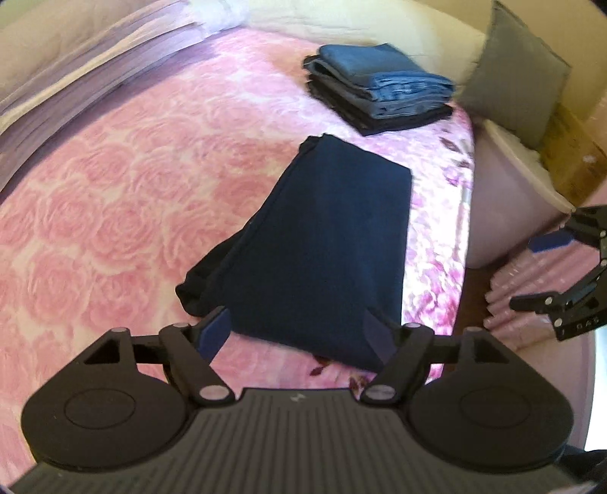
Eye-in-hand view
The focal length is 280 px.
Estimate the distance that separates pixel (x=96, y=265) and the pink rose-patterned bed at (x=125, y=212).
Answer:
9.6 cm
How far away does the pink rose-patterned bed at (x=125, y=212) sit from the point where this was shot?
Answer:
37.7 cm
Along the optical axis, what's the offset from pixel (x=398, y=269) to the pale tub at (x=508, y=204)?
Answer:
37.7 cm
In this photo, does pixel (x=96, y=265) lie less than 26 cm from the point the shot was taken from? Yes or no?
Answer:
No
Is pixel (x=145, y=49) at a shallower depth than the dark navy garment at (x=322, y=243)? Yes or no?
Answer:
No
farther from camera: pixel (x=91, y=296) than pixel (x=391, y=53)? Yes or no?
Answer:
No
